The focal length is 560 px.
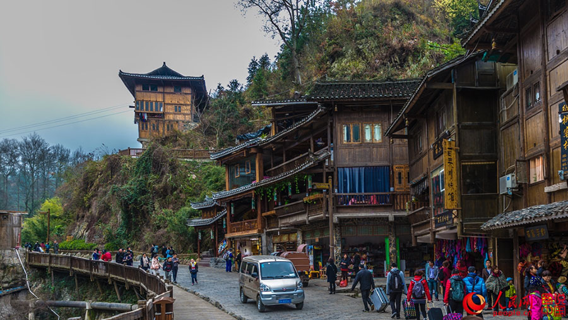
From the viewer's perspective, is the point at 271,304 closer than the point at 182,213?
Yes

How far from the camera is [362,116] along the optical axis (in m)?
31.2

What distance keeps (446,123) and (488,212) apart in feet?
12.4

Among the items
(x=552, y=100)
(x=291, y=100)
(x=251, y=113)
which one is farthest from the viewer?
(x=251, y=113)

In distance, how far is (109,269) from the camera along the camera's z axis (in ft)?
113

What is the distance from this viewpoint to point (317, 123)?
33969mm

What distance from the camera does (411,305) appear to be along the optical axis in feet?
50.5

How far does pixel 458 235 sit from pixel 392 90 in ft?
45.0

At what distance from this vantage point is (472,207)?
1892 centimetres

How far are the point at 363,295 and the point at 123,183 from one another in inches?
1981

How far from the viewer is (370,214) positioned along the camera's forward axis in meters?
30.1

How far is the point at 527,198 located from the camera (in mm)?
16375

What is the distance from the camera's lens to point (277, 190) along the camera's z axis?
3791 centimetres

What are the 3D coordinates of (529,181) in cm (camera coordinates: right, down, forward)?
(714, 62, 1623)

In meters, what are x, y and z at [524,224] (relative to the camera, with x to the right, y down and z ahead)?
(6.44, 1.74, 14.95)

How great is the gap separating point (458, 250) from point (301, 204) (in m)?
13.2

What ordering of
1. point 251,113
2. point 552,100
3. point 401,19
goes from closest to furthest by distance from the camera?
point 552,100, point 401,19, point 251,113

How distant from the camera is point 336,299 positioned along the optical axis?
2220cm

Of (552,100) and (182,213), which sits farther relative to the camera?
(182,213)

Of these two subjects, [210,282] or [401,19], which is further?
[401,19]

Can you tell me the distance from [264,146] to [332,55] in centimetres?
1445

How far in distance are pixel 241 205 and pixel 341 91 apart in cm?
1856

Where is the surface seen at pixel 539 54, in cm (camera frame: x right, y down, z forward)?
(714, -294, 1558)
